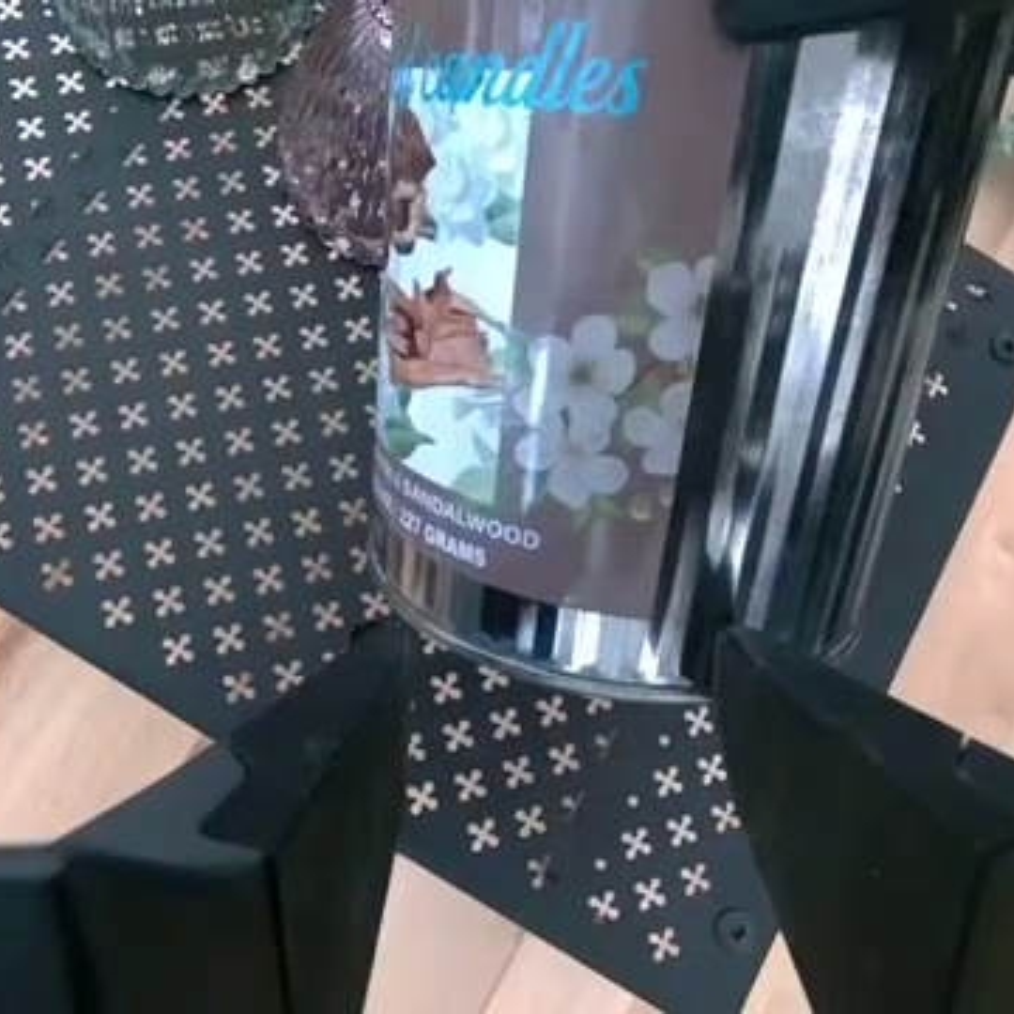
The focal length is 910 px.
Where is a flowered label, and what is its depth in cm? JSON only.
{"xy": [550, 238], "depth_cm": 11.0}
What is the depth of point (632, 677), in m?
0.130
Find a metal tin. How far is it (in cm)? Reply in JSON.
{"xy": [750, 173], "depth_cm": 10.4}
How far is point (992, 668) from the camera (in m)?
0.380
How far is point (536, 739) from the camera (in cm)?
21.2
